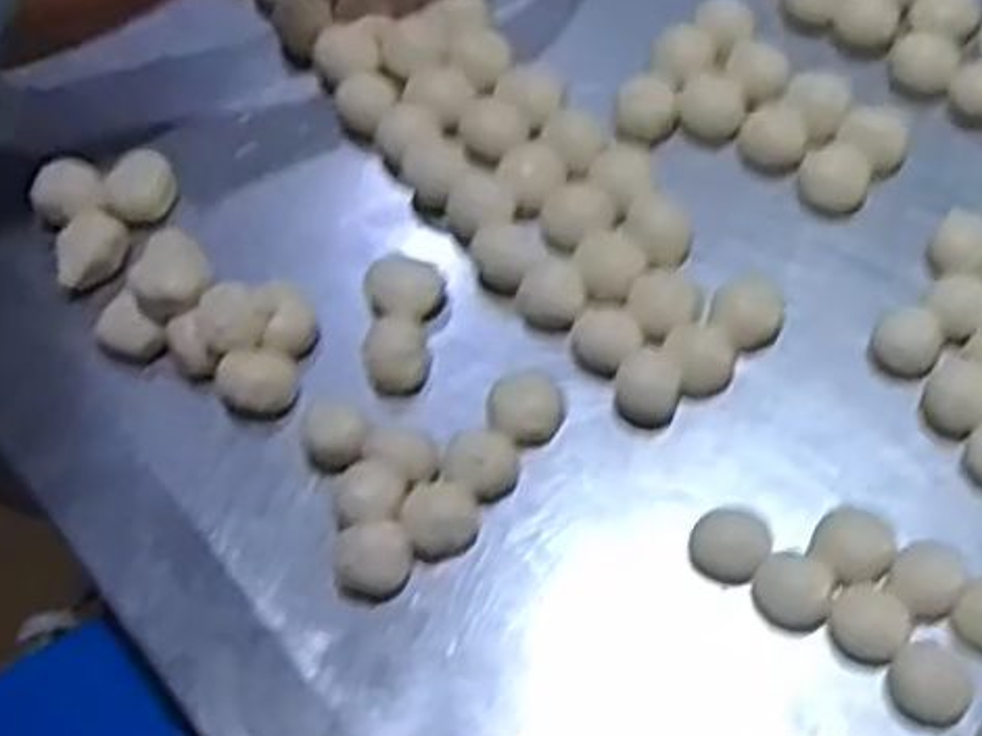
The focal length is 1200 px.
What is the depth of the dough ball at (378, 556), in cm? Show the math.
Edge pixels: (333, 561), (414, 561)
Physical size ≈ 4.7 cm
Apparent size = 414 − 333 = 81 px
Depth = focal length × physical size ÷ apparent size = 1200 × 4.7 ÷ 81 = 69.6 cm
